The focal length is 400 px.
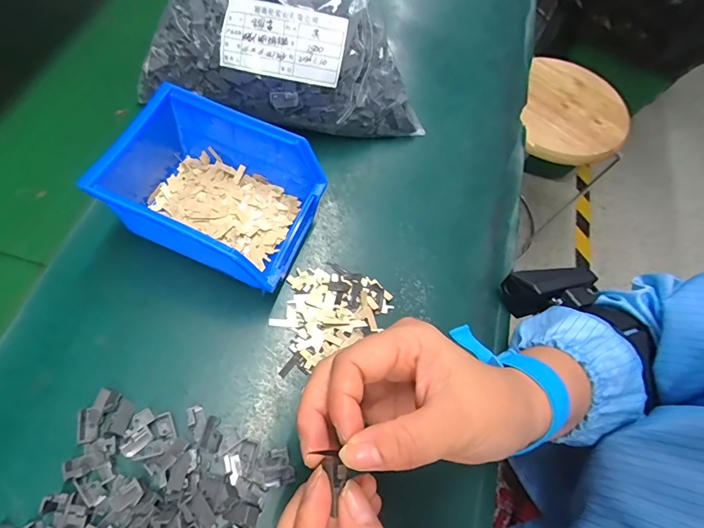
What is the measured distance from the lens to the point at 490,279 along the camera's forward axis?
0.362 meters

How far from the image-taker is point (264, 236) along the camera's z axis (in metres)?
0.320

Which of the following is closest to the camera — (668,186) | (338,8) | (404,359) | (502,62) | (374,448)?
(374,448)

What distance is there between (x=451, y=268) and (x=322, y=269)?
0.372ft

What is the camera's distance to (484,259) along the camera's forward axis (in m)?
0.372

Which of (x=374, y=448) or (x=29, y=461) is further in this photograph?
(x=29, y=461)

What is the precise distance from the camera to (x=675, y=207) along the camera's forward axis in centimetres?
144.1

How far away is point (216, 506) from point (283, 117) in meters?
0.305

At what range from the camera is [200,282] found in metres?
0.296

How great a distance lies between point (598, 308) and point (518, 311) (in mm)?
51

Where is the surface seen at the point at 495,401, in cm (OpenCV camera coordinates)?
(6.5, 6.3, 19.3)

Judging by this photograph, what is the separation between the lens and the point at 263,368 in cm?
28.7

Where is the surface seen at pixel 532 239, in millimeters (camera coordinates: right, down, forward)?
(522, -72, 1249)

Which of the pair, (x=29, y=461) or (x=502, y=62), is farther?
(x=502, y=62)

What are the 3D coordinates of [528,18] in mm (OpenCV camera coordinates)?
(216, -306, 529)

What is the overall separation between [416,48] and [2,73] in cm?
56.2

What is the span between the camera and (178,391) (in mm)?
264

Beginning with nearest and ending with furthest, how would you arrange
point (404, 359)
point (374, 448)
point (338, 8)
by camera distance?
point (374, 448), point (404, 359), point (338, 8)

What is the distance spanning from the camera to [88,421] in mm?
245

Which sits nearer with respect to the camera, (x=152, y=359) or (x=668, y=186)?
(x=152, y=359)

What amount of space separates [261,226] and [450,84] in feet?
0.922

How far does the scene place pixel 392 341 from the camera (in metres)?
0.194

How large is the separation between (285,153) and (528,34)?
390 mm
